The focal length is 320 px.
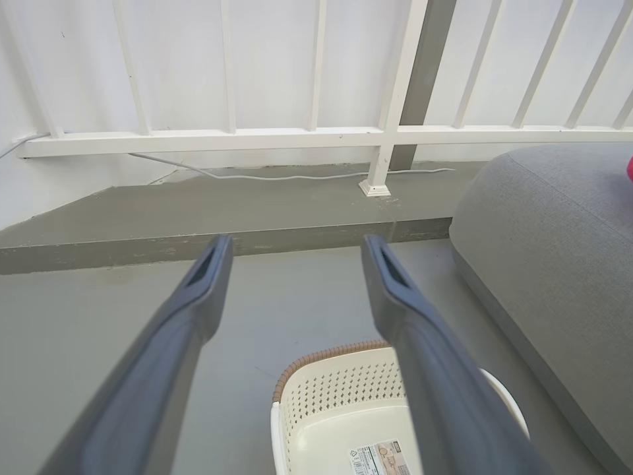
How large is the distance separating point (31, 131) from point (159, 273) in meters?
0.407

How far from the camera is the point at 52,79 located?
59.2 cm

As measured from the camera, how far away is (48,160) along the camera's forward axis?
66.0cm

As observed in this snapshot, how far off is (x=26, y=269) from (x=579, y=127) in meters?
1.500

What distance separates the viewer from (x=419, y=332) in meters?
0.075

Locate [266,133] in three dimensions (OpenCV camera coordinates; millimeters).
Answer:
(-119, -244, 737)

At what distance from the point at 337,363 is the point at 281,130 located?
0.536 m

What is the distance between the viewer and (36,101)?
1.889 ft

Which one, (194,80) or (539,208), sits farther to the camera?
(194,80)

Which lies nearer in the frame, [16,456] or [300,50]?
[16,456]

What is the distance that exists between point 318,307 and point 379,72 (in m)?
0.719

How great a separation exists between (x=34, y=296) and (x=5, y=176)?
265mm

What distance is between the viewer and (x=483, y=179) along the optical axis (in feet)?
2.086

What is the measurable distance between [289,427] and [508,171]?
0.556 m

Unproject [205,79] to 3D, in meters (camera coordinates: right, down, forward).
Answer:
(-0.307, -0.439, 0.846)

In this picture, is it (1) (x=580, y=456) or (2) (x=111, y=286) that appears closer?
(1) (x=580, y=456)

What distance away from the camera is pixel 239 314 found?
0.647 meters

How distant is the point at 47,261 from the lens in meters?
0.647

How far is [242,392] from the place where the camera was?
1.746 ft

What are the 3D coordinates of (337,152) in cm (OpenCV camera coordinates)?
(6.5, -27.9, 105.0)

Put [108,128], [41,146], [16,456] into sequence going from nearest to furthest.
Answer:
1. [16,456]
2. [41,146]
3. [108,128]

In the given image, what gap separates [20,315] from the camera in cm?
57.6

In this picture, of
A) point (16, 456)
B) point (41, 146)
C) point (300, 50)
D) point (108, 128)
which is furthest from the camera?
point (300, 50)
